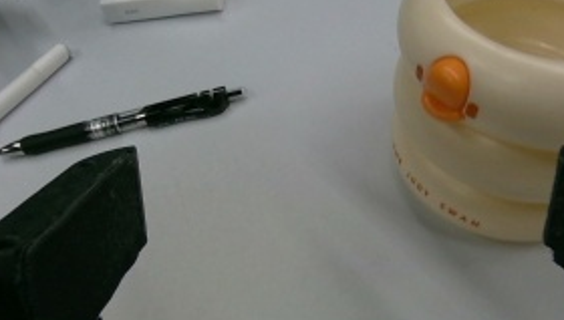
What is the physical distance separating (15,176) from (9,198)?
1.5 cm

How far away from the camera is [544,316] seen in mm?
172

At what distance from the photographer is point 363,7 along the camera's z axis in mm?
302

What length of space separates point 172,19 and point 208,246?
191mm

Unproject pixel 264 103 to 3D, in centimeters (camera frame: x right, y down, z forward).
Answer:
(-1.0, -3.4, 26.1)

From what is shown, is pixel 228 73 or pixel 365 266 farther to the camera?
pixel 228 73

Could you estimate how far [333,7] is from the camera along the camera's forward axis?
307mm

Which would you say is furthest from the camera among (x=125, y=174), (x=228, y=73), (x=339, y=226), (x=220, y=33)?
(x=220, y=33)

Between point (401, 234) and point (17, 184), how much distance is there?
0.691ft

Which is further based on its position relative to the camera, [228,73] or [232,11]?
[232,11]

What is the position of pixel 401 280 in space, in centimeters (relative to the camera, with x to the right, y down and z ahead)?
(5.2, 5.2, 18.9)

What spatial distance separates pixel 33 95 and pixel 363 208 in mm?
233

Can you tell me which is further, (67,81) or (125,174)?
(67,81)

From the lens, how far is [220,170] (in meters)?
0.237

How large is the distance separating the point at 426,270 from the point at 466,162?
0.193 feet

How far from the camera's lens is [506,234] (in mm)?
178

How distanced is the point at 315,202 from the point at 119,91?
15.4cm

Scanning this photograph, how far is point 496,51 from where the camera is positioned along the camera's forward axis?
0.127 m

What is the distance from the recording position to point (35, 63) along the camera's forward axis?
298 mm

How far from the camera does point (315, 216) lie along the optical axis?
213mm

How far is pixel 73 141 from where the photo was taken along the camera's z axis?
26.0 cm

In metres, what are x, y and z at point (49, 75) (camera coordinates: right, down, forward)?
(-0.159, -0.058, 0.303)

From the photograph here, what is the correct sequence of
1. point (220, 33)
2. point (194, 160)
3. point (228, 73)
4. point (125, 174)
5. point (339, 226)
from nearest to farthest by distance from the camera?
point (125, 174), point (339, 226), point (194, 160), point (228, 73), point (220, 33)
